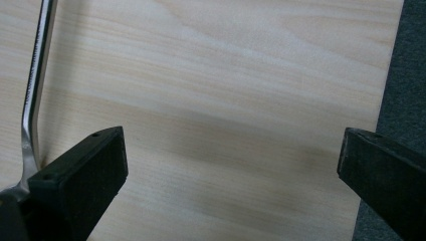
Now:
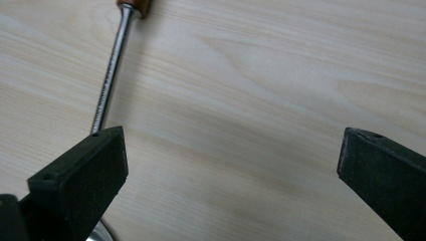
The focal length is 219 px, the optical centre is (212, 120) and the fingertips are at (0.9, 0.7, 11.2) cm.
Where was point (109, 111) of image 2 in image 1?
[44, 82]
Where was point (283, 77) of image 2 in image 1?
[226, 21]
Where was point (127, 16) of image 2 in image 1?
out of view
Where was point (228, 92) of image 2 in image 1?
[170, 44]
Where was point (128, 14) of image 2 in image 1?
out of view
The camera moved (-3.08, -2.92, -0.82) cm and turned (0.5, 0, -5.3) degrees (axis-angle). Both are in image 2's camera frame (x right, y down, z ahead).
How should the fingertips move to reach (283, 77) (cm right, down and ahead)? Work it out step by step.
Match in image 1: (226, 21)
Lens distortion: small
With the camera's turn undone = (226, 21) rotated by (-0.5, 0, 5.3) degrees = (235, 25)
Shift in y = 25 − 77 = -52 px
Pixels from centre = 25 − 120 = -95 px
Depth = (focal length × move down − pixels from centre × move ahead) ÷ shift = (219 × (-2.92) − (-95) × (-0.82)) ÷ (-52) = (-639.48 − 77.9) ÷ (-52) = -717.38 ÷ (-52) = 13.8 cm
Right of the camera = (x − centre x) × depth ÷ focal length = (283 − 212) × 13.8 ÷ 219 = 4.5 cm
Down from the camera = (y − centre y) × depth ÷ focal length = (77 − 120) × 13.8 ÷ 219 = -2.7 cm
From the fingertips = (right, down, depth) − fingertips = (4.5, -2.7, 13.8) − (0.9, 0.7, 11.2) = (3.6, -3.4, 2.6) cm
Between the fingers? no
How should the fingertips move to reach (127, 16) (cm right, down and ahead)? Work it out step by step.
Match in image 1: out of view, so can't triangulate
Estimated depth ≈ 13.6 cm
Right of the camera = (x − centre x) × depth ÷ focal length = (127 − 212) × 13.6 ÷ 219 = -5.3 cm
Down from the camera = (y − centre y) × depth ÷ focal length = (16 − 120) × 13.6 ÷ 219 = -6.5 cm
From the fingertips = (right, down, depth) − fingertips = (-5.3, -6.5, 13.6) − (0.9, 0.7, 11.2) = (-6.2, -7.2, 2.4) cm
Between the fingers? no
